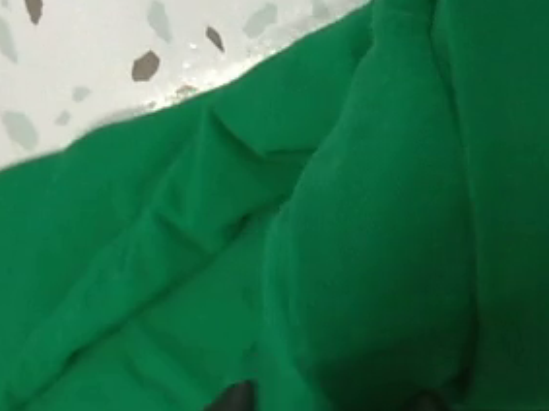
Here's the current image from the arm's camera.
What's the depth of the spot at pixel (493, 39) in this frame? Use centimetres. About 14 centimetres.
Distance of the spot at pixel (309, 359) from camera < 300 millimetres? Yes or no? Yes.
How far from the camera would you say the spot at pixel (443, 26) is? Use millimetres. That's 149 millimetres.
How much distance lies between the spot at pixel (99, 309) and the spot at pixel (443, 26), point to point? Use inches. Close to 8 inches.
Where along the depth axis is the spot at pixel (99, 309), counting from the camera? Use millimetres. Somewhere near 302 millimetres.
